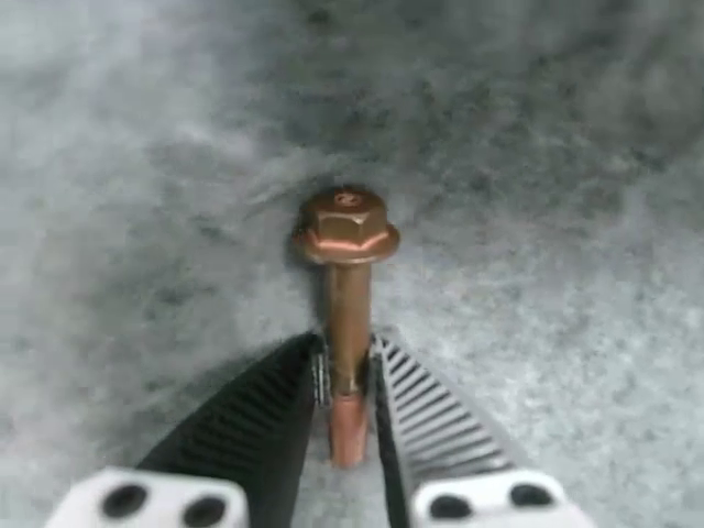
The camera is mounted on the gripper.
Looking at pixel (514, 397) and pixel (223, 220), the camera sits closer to pixel (223, 220).
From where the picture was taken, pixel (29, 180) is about 4.0 in away.
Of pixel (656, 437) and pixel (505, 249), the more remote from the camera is pixel (656, 437).
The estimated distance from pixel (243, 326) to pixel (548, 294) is 2.8 in.
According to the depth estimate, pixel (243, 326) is 4.6 in from the camera.
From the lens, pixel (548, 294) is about 4.5 in away.
